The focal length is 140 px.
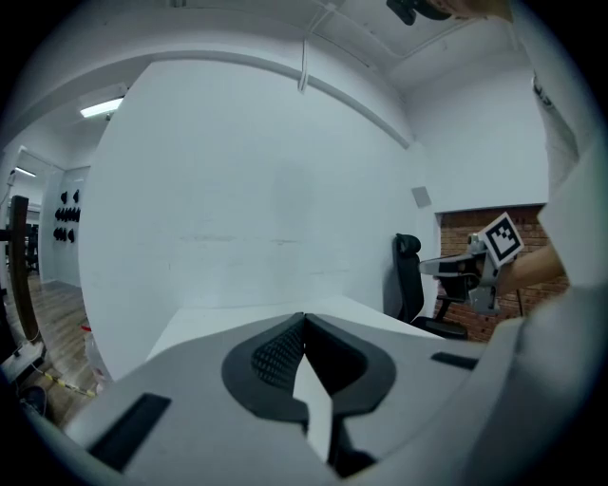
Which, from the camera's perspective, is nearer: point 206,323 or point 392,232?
point 206,323

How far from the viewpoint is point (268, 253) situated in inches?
23.72

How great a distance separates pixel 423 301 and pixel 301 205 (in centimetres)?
130.9

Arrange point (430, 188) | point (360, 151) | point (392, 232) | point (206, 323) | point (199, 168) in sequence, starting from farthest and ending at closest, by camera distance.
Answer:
point (430, 188) → point (392, 232) → point (360, 151) → point (199, 168) → point (206, 323)

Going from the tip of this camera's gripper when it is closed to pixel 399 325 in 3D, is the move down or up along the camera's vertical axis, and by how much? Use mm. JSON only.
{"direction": "down", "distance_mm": 254}

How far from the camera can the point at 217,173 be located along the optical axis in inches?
19.76

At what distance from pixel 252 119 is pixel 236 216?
50.1 cm

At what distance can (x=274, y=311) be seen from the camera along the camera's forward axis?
547 millimetres

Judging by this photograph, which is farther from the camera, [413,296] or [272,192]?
[413,296]

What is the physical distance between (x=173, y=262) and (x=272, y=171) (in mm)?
562

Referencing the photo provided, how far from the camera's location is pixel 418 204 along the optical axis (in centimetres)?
123.5

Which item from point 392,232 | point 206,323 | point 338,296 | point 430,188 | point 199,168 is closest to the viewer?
point 206,323

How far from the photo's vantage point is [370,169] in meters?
0.90

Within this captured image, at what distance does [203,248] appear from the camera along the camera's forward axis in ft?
1.61

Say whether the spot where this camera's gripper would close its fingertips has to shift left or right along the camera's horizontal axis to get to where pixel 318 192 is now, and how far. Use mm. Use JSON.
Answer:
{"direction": "right", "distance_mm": 68}

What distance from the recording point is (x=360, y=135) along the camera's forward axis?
868mm

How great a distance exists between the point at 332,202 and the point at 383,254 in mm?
549

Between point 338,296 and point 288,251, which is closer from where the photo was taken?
point 288,251

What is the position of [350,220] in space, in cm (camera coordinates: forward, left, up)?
(80.3, -26.7, 13.3)

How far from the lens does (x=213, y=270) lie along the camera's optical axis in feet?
1.66

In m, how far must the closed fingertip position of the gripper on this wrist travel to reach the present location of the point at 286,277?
0.55

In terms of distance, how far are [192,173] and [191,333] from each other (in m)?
0.58

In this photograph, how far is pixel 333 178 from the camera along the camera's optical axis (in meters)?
0.75

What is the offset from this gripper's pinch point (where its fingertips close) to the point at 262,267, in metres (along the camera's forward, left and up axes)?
(0.482, 0.183, -0.047)

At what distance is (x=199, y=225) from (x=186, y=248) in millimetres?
101

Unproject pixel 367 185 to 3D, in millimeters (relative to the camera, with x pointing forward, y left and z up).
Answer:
(875, -422, 389)

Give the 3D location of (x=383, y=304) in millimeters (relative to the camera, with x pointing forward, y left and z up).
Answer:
(976, -611, -468)
